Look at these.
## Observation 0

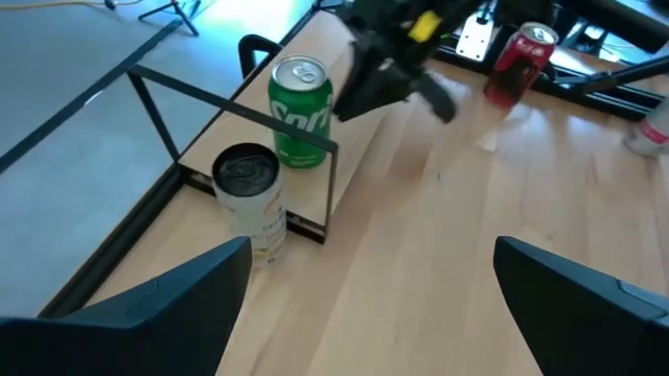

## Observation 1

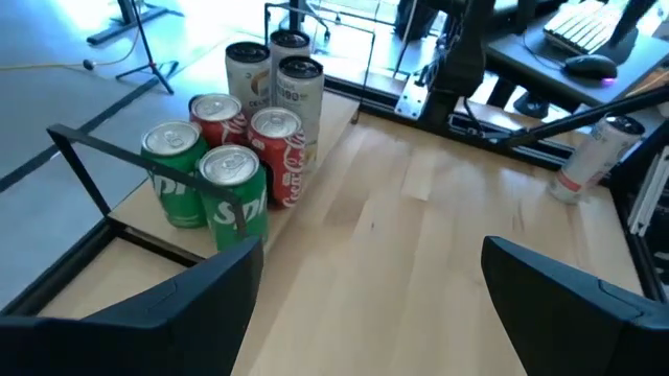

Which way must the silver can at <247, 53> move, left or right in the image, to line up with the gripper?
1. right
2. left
1
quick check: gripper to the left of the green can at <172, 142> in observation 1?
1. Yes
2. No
2
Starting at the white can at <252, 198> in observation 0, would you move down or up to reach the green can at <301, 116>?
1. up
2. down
1
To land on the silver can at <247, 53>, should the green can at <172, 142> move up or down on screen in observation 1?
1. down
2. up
2
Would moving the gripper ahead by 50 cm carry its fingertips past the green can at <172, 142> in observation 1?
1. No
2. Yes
2
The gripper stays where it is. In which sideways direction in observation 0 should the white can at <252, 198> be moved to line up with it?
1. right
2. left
1
